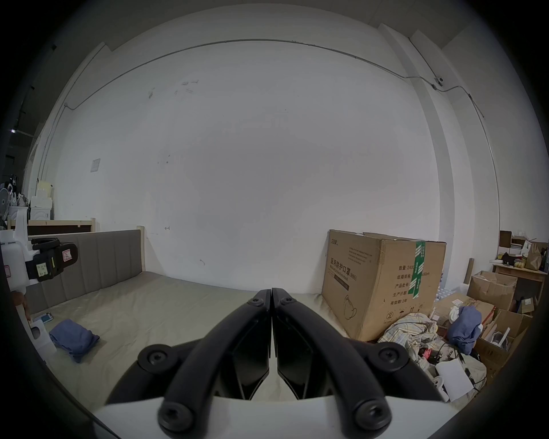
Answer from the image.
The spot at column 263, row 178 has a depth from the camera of 114.7 centimeters.
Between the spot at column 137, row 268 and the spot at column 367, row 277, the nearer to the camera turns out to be the spot at column 367, row 277.
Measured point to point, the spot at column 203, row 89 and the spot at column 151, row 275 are 174.5 centimeters apart.
